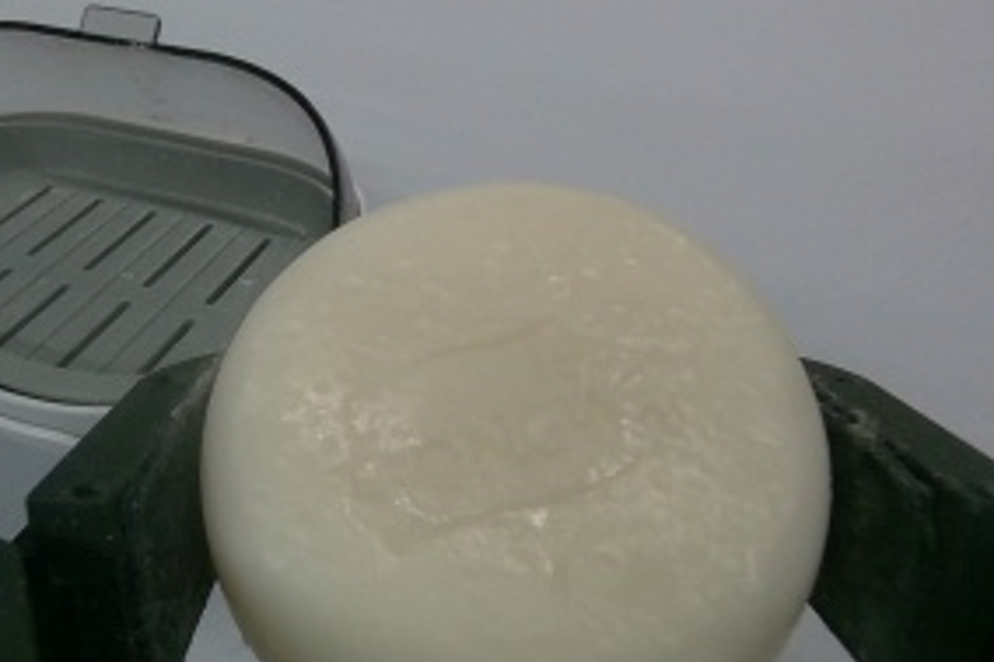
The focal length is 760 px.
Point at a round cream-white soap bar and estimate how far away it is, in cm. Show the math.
Location: (512, 453)
Edge pixels: (204, 483), (827, 483)
Apparent span = 827 − 204 = 623 px
Actual span ≈ 6.0 cm
Depth = focal length × actual span / apparent span = 760 × 6.0 / 623 = 7.3 cm
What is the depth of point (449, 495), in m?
0.071
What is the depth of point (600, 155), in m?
0.218
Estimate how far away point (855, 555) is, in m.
0.079
